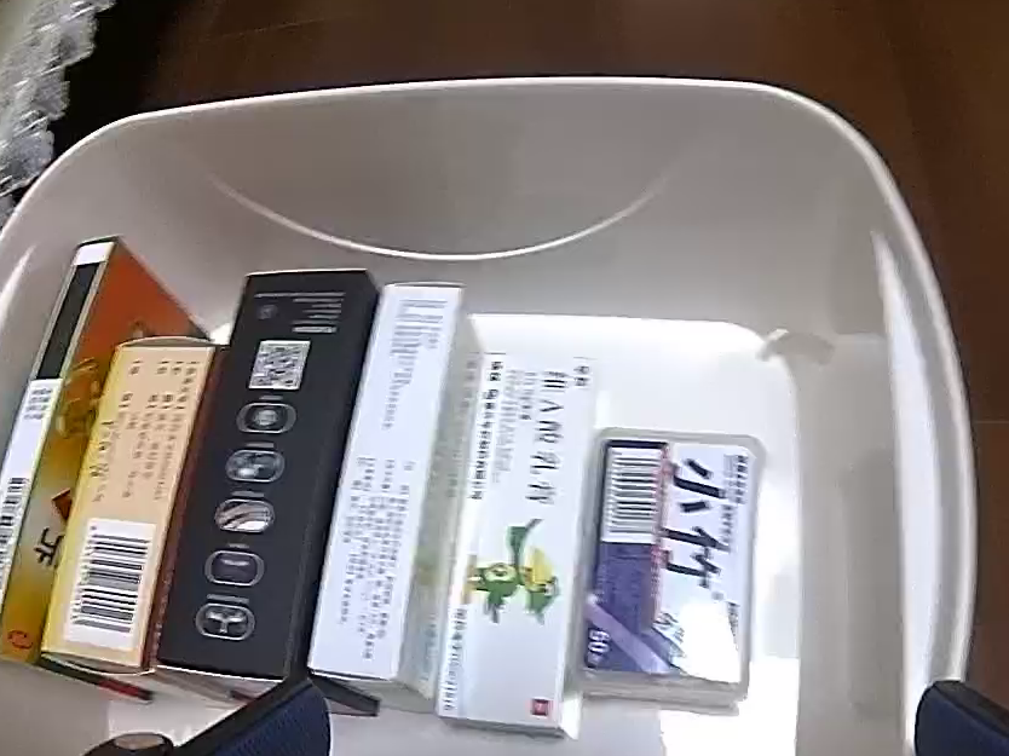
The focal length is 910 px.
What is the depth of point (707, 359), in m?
0.335
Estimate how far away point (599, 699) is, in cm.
29.0
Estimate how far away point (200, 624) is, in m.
0.227
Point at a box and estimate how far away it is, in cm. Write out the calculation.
Position in the image: (517, 553)
Endpoints: (506, 726), (529, 355)
Size in pixels = √((529 - 506)² + (726 - 355)²) = 372 px
Physical size ≈ 12.4 cm
Distance = focal length · physical size / size in pixels = 910 · 12.4 / 372 = 30.3 cm
